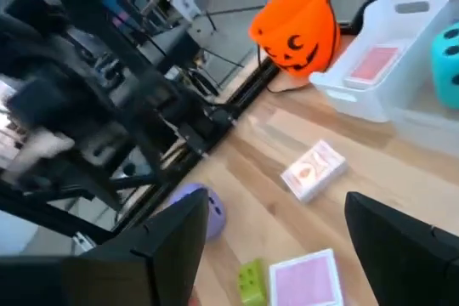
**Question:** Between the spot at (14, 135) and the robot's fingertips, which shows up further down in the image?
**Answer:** the robot's fingertips

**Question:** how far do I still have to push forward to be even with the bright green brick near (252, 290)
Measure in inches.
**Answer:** 7.5 in

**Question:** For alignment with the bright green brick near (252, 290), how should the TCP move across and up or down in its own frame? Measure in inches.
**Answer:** 0.4 in to the left; 9.8 in down

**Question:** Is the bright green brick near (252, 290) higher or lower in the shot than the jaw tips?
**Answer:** lower

